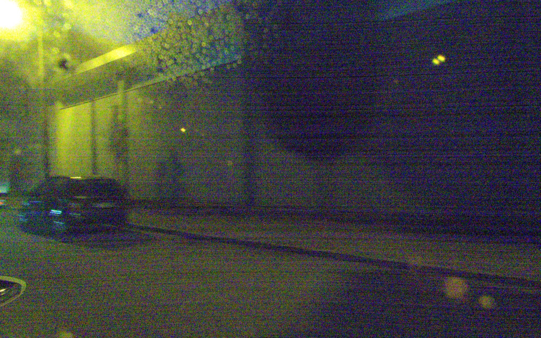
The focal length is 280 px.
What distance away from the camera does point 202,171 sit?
12599mm

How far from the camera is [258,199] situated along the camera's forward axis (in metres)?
11.0

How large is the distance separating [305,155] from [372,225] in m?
2.62

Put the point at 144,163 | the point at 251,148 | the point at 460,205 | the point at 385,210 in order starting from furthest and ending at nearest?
1. the point at 144,163
2. the point at 251,148
3. the point at 385,210
4. the point at 460,205

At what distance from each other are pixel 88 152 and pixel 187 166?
356 inches

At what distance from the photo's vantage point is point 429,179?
8000 mm

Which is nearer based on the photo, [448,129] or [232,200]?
[448,129]

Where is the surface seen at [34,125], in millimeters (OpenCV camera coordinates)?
(-18707, -3726, 21927)

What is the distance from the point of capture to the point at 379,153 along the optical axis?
8.69 meters

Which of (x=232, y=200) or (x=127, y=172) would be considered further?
(x=127, y=172)

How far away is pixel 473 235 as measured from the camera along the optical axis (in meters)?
6.33

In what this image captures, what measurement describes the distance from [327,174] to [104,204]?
6.25 m

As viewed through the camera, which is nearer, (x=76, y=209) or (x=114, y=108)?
(x=76, y=209)

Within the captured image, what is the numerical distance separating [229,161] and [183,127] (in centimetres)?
320

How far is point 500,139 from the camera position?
23.5 feet

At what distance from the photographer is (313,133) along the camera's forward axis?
802 centimetres

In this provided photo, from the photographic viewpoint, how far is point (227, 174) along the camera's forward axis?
468 inches

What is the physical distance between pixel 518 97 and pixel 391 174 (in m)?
3.46

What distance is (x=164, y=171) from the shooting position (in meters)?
13.9

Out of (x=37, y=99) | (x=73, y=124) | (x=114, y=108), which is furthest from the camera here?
(x=37, y=99)

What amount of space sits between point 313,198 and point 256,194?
244cm

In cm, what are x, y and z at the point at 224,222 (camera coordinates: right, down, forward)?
(-143, 141, 847)

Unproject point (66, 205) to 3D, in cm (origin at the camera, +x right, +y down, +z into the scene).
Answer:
(-511, 75, 691)
